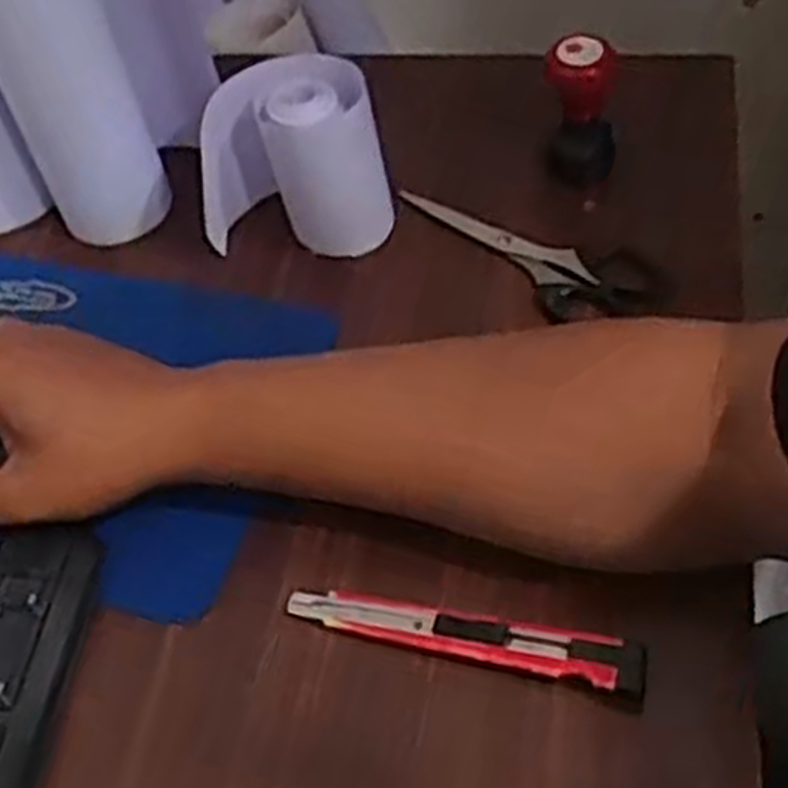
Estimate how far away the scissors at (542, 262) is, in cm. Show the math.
Edges: (398, 197), (660, 271)
Real size across the line of sight ≈ 13.8 cm
Size in pixels = sqrt((660 - 398)^2 + (271 - 197)^2) = 272 px
Focal length ≈ 1160 px
Depth = focal length * real size / size in pixels = 1160 * 13.8 / 272 = 58.9 cm
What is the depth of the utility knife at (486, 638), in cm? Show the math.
Edges: (291, 593), (645, 672)
Real size across the line of sight ≈ 14.4 cm
Size in pixels = sqrt((645 - 291)^2 + (672 - 593)^2) = 363 px
Depth = focal length * real size / size in pixels = 1160 * 14.4 / 363 = 46.0 cm
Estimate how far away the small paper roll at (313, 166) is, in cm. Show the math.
Edges: (314, 52), (314, 253)
Real size across the line of sight ≈ 10.3 cm
Size in pixels = 253 - 52 = 201 px
Depth = focal length * real size / size in pixels = 1160 * 10.3 / 201 = 59.4 cm
